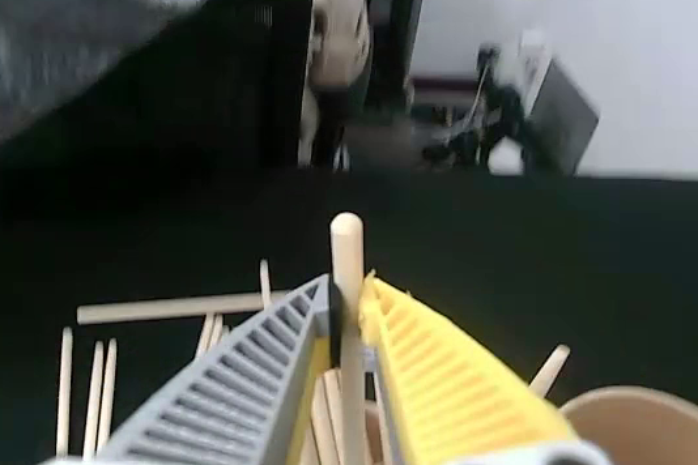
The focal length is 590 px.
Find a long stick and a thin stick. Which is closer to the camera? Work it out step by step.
Long stick: pixel (225, 303), depth ≈ 41.2 cm
Thin stick: pixel (63, 431), depth ≈ 33.8 cm
Comparison: 33.8 < 41.2
Closer: thin stick
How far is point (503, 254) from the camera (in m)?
0.479
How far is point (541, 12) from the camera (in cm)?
132.3
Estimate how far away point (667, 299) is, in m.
0.464
